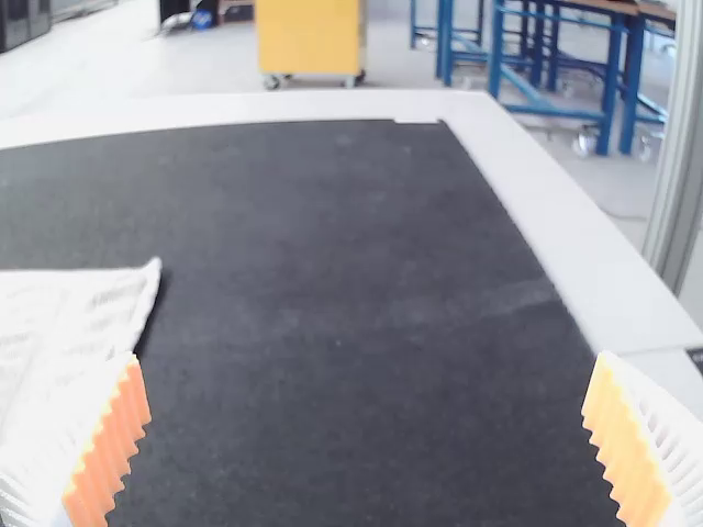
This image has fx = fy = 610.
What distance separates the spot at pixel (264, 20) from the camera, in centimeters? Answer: 361.2 cm
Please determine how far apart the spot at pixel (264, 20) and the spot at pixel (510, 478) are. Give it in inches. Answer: 150.3 in
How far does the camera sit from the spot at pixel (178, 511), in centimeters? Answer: 29.8 cm
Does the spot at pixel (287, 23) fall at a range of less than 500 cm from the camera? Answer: yes
